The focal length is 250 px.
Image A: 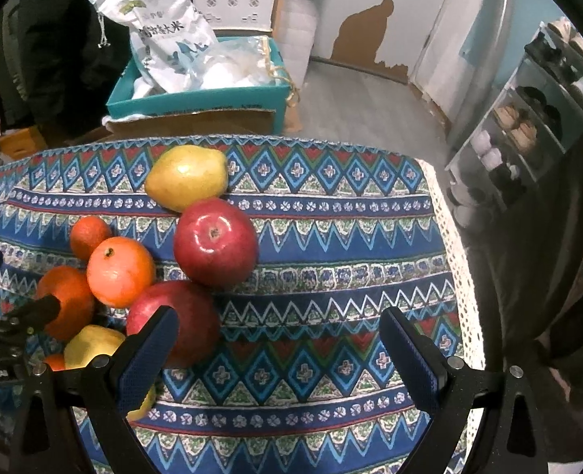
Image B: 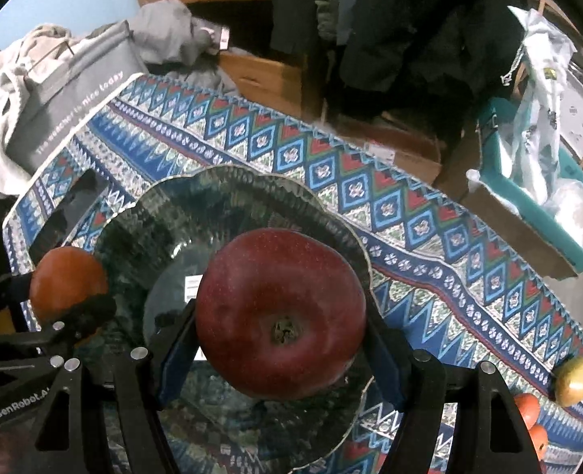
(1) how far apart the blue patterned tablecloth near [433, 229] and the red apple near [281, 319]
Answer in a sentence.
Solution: Between the blue patterned tablecloth near [433, 229] and the red apple near [281, 319], the distance is 17.9 cm.
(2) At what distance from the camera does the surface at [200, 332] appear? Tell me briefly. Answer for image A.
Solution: The depth at the surface at [200, 332] is 15.4 cm.
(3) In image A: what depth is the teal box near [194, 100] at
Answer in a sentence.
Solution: Seen from the camera, the teal box near [194, 100] lies at a depth of 36.6 cm.
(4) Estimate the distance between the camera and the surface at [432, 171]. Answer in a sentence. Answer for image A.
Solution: The distance from the camera to the surface at [432, 171] is 30.0 cm.
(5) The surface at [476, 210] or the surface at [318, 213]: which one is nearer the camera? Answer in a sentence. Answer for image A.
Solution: Between the surface at [318, 213] and the surface at [476, 210], the nearer to the camera turns out to be the surface at [318, 213].
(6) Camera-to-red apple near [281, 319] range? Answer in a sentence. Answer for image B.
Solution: The depth at the red apple near [281, 319] is 7.5 cm.
